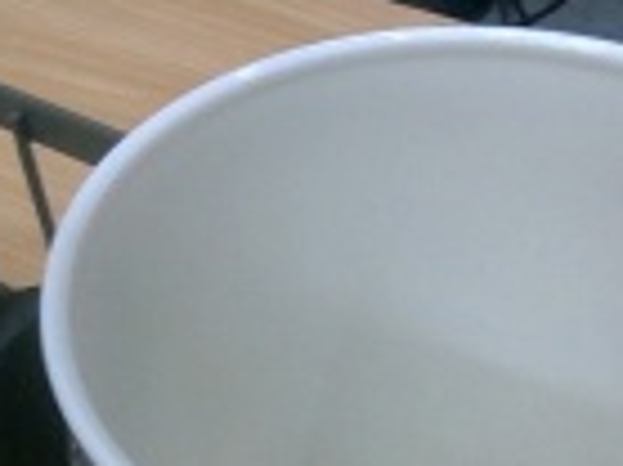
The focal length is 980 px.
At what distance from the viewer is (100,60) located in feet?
1.35

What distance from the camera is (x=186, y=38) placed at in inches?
16.58

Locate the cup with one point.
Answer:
(481,320)

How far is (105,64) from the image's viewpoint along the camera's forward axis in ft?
1.34

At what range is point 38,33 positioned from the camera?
0.43 m
